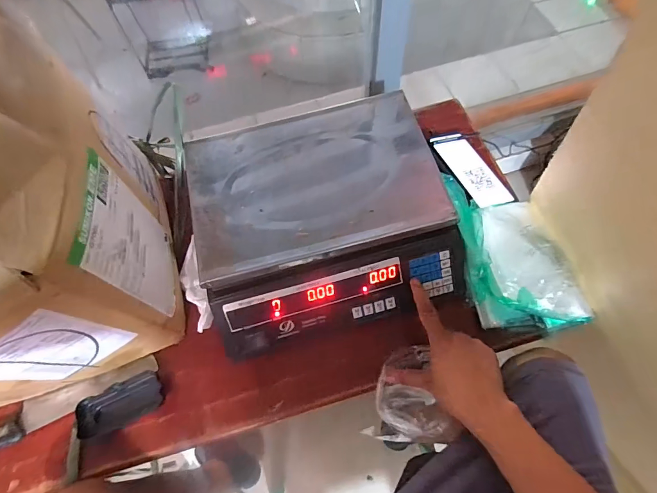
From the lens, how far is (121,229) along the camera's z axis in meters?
0.407

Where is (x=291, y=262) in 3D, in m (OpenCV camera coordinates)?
(-0.048, 0.020, 0.466)

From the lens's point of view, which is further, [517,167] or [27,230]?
[517,167]

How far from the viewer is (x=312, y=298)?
0.482m

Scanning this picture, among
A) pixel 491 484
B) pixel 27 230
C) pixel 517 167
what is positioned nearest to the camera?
pixel 27 230

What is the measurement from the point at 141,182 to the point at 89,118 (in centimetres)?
11.2

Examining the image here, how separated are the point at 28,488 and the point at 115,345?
23.6cm

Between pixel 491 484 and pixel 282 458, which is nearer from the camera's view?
pixel 491 484

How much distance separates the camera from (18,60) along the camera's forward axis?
325 millimetres

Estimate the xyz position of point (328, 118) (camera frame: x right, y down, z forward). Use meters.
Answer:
(0.000, -0.194, 0.547)

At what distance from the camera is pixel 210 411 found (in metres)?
0.497

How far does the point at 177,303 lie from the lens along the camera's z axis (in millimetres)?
517

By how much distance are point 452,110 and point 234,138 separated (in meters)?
0.415

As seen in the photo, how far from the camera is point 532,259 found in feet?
1.655

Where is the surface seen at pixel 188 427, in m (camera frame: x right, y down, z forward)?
(-0.194, 0.250, 0.499)

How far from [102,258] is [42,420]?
1.008ft

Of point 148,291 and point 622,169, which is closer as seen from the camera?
point 622,169

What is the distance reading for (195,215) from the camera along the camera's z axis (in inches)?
18.85

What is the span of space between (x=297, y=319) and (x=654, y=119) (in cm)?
43.6

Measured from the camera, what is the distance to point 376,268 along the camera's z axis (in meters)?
0.480

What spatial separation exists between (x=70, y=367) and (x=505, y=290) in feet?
1.878

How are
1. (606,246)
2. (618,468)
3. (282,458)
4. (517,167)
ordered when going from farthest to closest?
(517,167) > (282,458) > (618,468) > (606,246)

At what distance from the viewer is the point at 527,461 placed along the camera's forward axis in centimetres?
35.7
